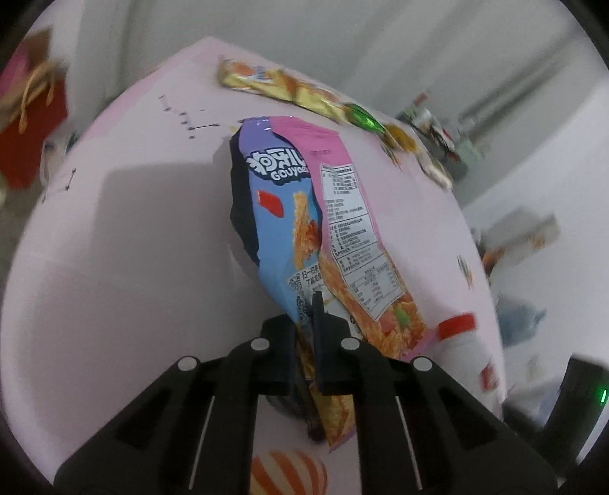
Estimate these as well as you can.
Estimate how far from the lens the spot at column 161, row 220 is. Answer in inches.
I'd estimate 5.0 inches.
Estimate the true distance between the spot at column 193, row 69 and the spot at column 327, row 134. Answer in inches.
Close to 9.0 inches.
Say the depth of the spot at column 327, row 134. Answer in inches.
The spot at column 327, row 134 sits about 7.0 inches away.
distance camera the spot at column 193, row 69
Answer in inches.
It's 8.8 inches away.
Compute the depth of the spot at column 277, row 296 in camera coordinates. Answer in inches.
Looks like 3.9 inches.
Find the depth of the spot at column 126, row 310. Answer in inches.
Looks like 3.6 inches.
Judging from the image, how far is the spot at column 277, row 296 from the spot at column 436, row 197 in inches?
15.0 inches or so.
